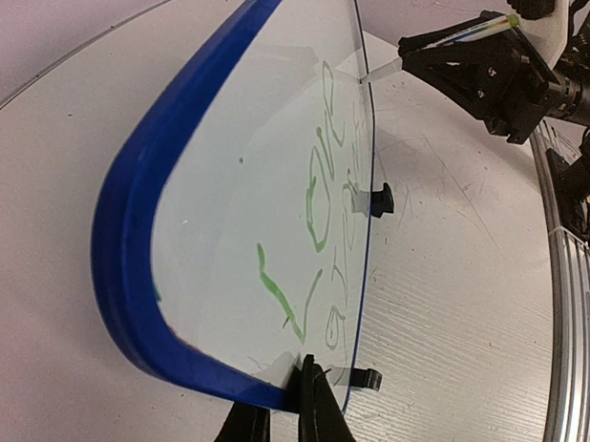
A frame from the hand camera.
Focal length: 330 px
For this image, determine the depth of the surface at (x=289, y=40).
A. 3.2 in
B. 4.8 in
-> A
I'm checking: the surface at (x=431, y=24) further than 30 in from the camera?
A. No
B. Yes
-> A
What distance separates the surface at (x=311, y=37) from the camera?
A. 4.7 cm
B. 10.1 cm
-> B
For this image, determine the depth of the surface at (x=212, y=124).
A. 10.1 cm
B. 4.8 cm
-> B
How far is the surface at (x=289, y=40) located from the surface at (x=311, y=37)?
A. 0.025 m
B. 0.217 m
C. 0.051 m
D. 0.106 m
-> A
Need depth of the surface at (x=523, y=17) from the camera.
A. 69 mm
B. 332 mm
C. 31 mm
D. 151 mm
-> D
